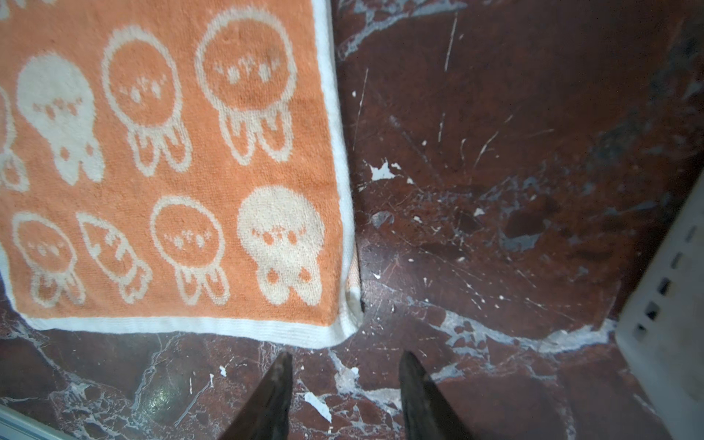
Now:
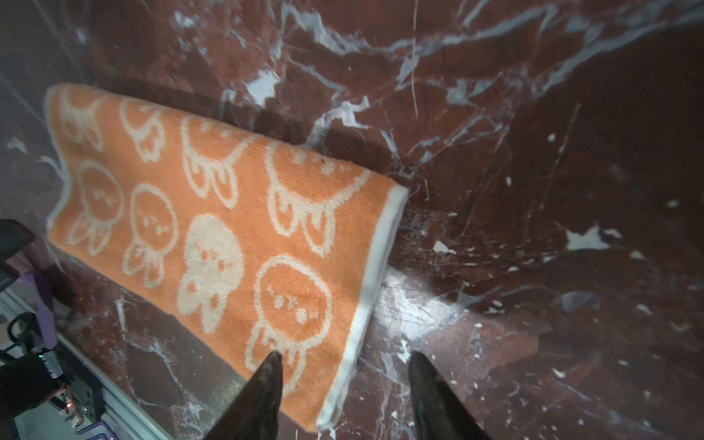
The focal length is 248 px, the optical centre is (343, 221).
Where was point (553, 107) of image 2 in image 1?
[353, 70]
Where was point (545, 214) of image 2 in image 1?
[356, 154]
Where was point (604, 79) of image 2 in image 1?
[379, 51]
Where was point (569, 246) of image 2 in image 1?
[372, 178]
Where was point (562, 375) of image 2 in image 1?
[379, 277]
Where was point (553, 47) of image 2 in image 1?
[347, 23]
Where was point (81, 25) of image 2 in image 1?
out of view
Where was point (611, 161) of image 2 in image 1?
[389, 113]
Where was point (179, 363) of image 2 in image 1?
[53, 342]
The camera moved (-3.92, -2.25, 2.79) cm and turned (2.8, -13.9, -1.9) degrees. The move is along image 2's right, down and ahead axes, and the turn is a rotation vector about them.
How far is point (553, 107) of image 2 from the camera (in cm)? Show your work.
In image 1: (353, 70)
Lens distortion: small, but non-square pixels can throw off triangulation
Depth ≈ 8.7 cm
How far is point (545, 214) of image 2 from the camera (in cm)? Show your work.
In image 1: (356, 154)
Lens distortion: small
With the camera's turn undone = (356, 154) rotated by (-2.8, 13.9, 1.9) degrees = (420, 166)
Parallax in x = 420 - 545 = -125 px
Pixels from centre = 420 - 343 = 77 px
Depth = (focal length × move right - pixels from centre × move ahead) / parallax = (248 × (-3.92) - 77 × 2.79) / (-125) = (-972.16 - 214.83) / (-125) = -1186.99 / (-125) = 9.5 cm
